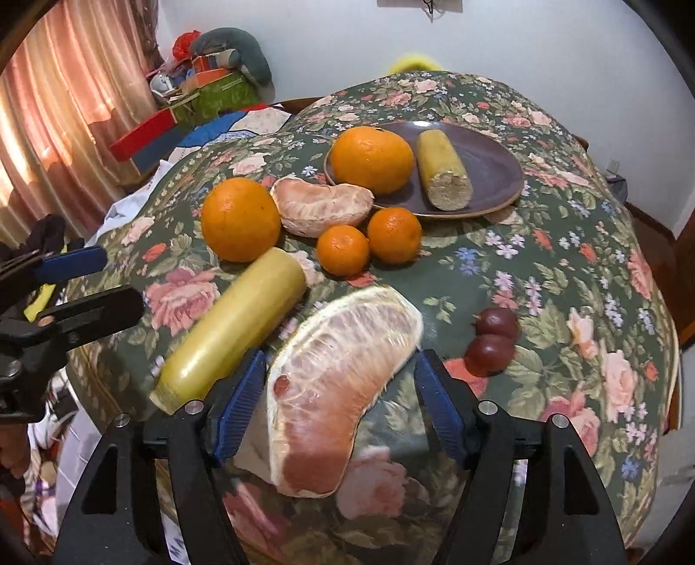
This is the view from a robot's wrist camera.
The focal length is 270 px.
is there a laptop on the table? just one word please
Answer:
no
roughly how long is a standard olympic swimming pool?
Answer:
50 metres
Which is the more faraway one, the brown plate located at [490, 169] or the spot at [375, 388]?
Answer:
the brown plate located at [490, 169]
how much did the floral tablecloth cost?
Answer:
i can't tell what the tablecloth cost just from a photo.
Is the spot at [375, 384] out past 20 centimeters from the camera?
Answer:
no
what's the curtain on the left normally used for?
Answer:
it's used to cover a window, blocking light and giving some privacy.
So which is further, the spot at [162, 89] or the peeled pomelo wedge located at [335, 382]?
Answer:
the spot at [162, 89]
